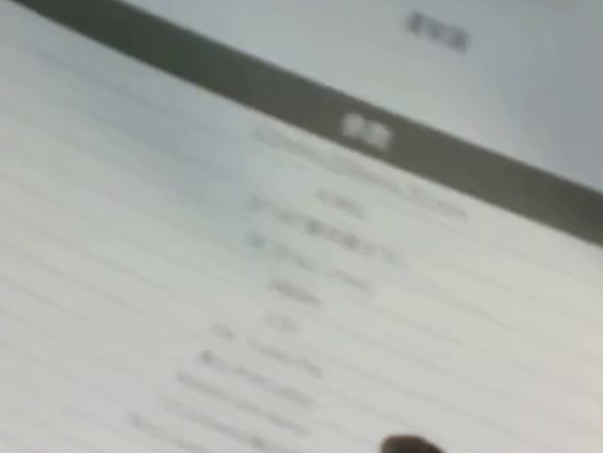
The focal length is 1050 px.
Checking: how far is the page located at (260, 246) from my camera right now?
16.4 cm.

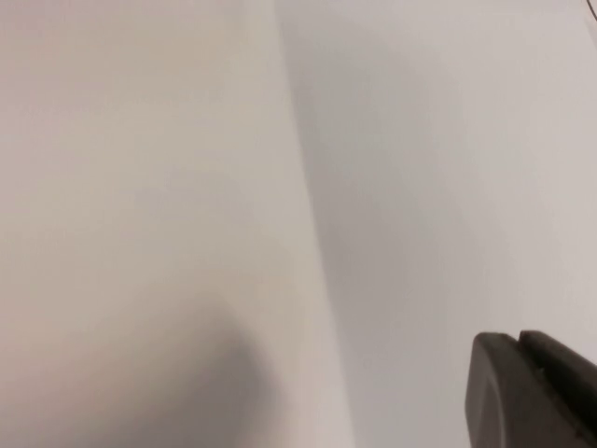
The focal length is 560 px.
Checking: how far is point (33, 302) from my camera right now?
23.0 cm.

